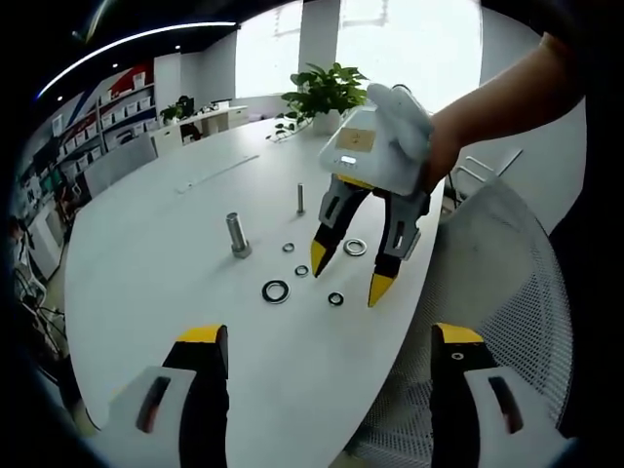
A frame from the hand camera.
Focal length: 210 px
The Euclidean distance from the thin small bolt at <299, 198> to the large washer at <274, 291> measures 17.5 cm.
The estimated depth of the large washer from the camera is 24.2 cm.
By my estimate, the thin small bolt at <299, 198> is 35.2 cm from the camera.
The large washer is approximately 3.5 cm in width.
